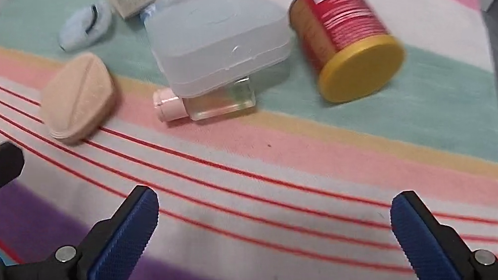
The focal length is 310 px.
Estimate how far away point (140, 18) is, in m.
0.222
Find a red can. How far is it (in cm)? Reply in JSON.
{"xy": [339, 37], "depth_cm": 16.0}
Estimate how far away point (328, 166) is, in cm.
17.7
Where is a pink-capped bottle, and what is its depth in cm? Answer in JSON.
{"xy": [206, 99], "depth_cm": 17.3}
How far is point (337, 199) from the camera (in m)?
0.167
